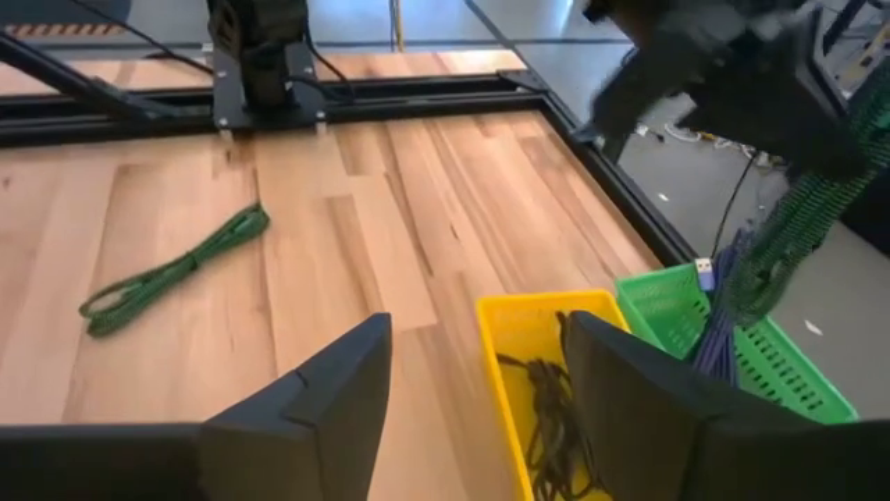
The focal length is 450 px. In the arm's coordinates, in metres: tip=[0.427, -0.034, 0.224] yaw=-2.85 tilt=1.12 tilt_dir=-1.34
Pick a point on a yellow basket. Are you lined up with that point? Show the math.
Yellow basket: pixel (531, 326)
Going straight down, the gripper lands: below the picture
Gap right in the picture ≈ 0.086 m
Gap up in the picture ≈ 0.147 m
Picture right, in the arm's axes = (cos(yaw), sin(yaw)) = (cos(-2.85), sin(-2.85)) = (-0.958, -0.287)
Picture up, in the arm's axes = (-sin(yaw), cos(yaw)) = (0.287, -0.958)
Move = gap right * picture right + gap up * picture up = 0.086 * (-0.958, -0.287) + 0.147 * (0.287, -0.958) = (-0.040, -0.166) m
New position = tip + move = (0.427, -0.034) + (-0.040, -0.166) = (0.387, -0.200) m
Distance to move = sqrt((-0.040)^2 + (-0.166)^2) = 0.171 m
Lined up (within 0.02 m)? 0.171 >= 0.02, so no
